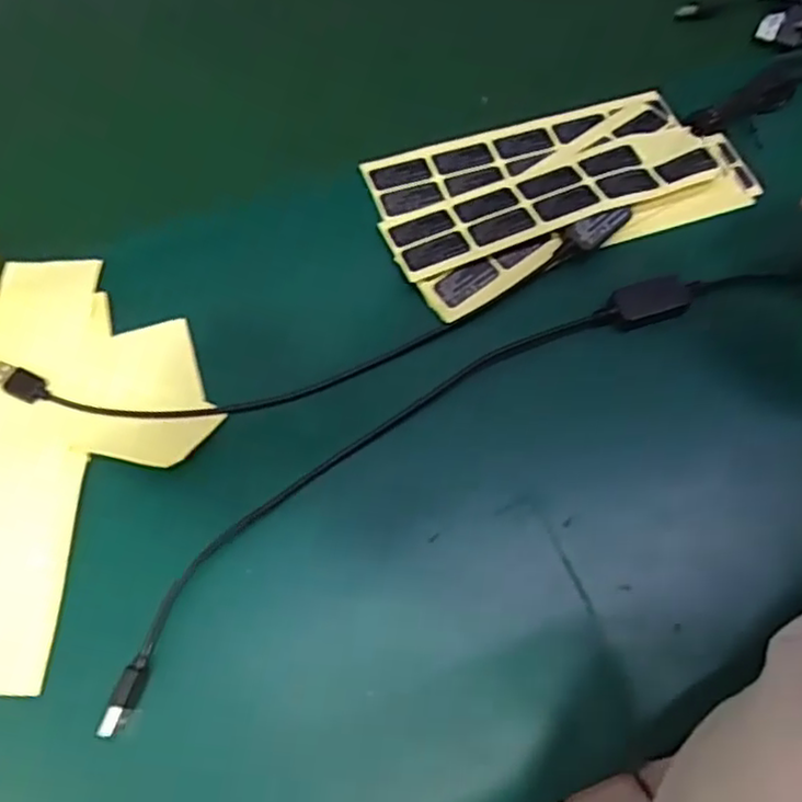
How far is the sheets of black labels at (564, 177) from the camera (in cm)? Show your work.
Opposite edges: (395, 263), (722, 135)
Actual span ≈ 21.0 cm
Apparent span = √((722 - 395)² + (263 - 135)²) = 351 px
Focal length ≈ 760 px
Depth = focal length · actual span / apparent span = 760 · 21.0 / 351 = 45.5 cm
